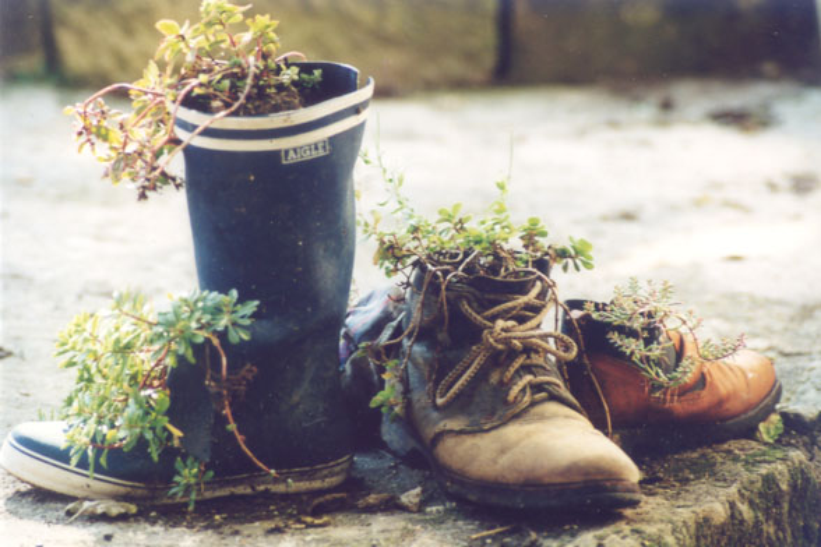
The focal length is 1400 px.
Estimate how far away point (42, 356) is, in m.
1.545
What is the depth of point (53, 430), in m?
1.234
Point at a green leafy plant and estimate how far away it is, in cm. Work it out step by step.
Pixel: (453, 256)
Edges: (369, 348), (539, 219)
Apparent span = √((539 − 369)² + (348 − 219)²) = 213 px
Physical span ≈ 18.7 cm
Depth = focal length × physical span / apparent span = 1400 × 18.7 / 213 = 122.9 cm
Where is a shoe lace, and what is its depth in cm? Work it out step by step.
Pixel: (511, 341)
Edges: (434, 395), (553, 302)
Apparent span = √((553 − 434)² + (395 − 302)²) = 151 px
Physical span ≈ 12.9 cm
Depth = focal length × physical span / apparent span = 1400 × 12.9 / 151 = 119.6 cm
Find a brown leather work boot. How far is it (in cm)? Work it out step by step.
Pixel: (499, 399)
Edges: (412, 279), (580, 505)
Apparent span = √((580 − 412)² + (505 − 279)²) = 282 px
Physical span ≈ 23.8 cm
Depth = focal length × physical span / apparent span = 1400 × 23.8 / 282 = 118.2 cm
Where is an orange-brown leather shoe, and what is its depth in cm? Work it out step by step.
Pixel: (666, 409)
Edges: (568, 373), (772, 409)
Apparent span = √((772 − 568)² + (409 − 373)²) = 207 px
Physical span ≈ 18.6 cm
Depth = focal length × physical span / apparent span = 1400 × 18.6 / 207 = 125.8 cm
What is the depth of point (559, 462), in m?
1.113
